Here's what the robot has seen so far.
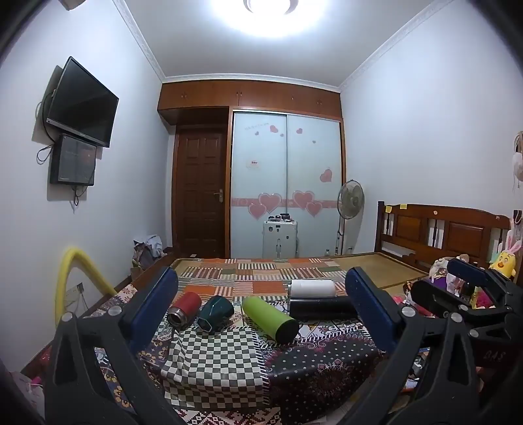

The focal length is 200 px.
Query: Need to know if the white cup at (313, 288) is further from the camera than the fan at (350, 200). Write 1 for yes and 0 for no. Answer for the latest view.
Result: 0
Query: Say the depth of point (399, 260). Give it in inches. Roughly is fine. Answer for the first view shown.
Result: 56
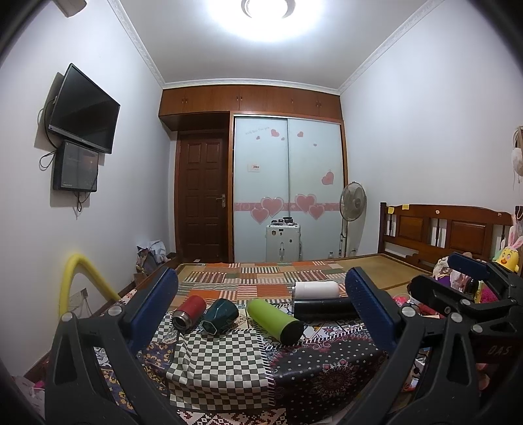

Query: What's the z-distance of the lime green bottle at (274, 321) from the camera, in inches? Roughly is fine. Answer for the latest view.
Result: 16
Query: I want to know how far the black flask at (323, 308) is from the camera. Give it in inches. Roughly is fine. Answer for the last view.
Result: 18
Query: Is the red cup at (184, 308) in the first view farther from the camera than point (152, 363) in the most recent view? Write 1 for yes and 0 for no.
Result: 1
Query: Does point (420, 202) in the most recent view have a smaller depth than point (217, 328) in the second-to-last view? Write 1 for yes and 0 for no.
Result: 0
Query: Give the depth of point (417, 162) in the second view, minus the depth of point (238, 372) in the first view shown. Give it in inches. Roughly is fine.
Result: 38
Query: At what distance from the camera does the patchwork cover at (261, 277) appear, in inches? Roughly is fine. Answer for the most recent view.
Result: 52
